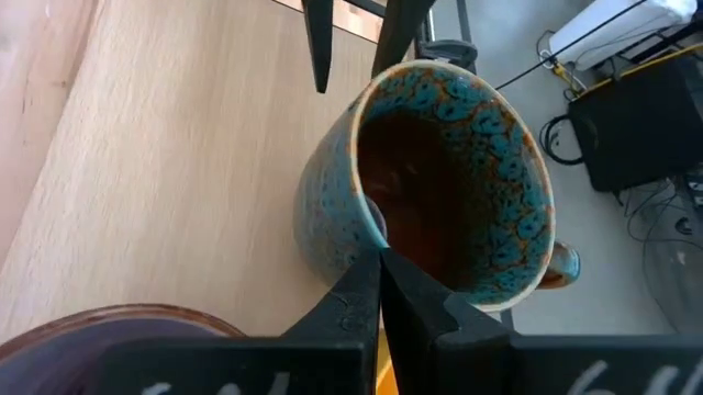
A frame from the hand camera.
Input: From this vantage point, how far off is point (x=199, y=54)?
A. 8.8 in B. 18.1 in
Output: A
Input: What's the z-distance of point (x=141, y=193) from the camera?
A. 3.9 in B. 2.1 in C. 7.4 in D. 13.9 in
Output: C
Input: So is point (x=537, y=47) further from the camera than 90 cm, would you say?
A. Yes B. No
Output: A
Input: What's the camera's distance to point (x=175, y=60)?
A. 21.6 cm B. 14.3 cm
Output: A
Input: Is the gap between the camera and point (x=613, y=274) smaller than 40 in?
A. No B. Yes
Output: A
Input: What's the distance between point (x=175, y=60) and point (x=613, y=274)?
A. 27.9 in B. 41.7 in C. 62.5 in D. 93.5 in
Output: D
